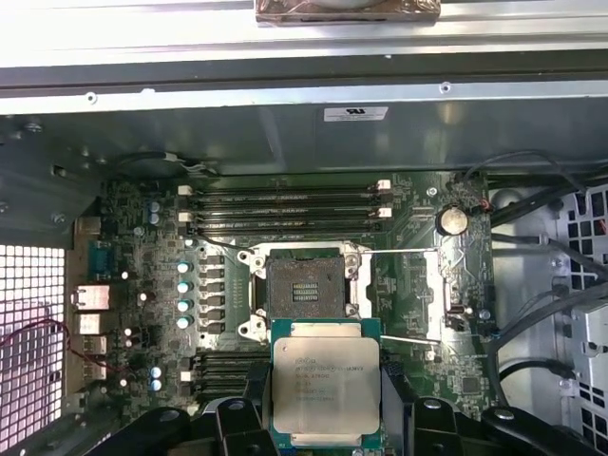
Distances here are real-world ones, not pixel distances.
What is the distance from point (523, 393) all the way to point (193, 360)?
0.254m

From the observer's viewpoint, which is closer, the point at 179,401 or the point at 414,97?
the point at 414,97

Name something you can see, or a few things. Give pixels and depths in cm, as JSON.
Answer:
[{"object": "opened cpu cover", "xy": [432, 284], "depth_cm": 24.1}]

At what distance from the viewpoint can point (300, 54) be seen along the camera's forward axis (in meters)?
0.154

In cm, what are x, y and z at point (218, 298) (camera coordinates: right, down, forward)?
(-6.3, 5.0, 28.2)

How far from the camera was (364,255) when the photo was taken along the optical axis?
28.7cm

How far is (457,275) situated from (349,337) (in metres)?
0.163

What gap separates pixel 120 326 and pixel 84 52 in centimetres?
20.3

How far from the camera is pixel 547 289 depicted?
0.296 meters

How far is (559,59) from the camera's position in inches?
5.60

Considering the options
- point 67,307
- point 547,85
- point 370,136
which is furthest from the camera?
point 67,307

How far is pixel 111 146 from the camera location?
22.1 cm

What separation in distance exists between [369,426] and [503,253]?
210mm

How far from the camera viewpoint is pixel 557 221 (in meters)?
0.302

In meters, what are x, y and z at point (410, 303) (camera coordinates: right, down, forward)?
(0.082, 0.054, 0.284)

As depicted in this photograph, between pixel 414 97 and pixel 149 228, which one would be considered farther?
pixel 149 228

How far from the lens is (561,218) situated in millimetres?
298

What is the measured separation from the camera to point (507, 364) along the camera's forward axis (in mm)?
292
